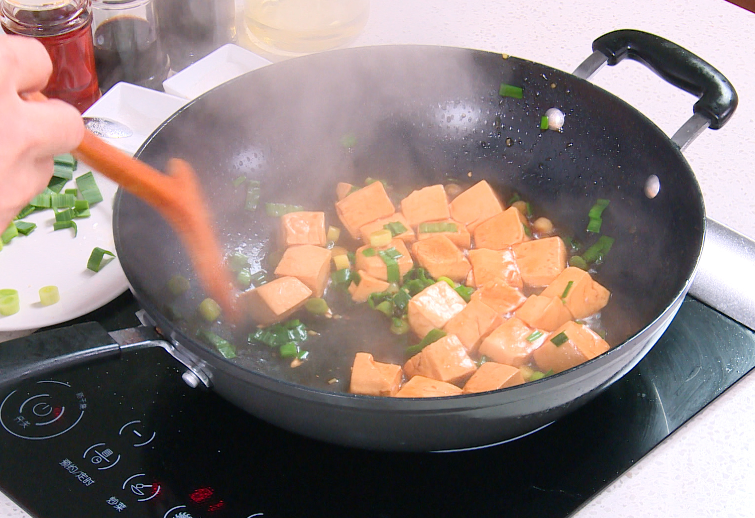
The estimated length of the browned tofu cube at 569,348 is 1.5 inches.
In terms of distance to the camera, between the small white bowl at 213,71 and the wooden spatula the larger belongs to the small white bowl.
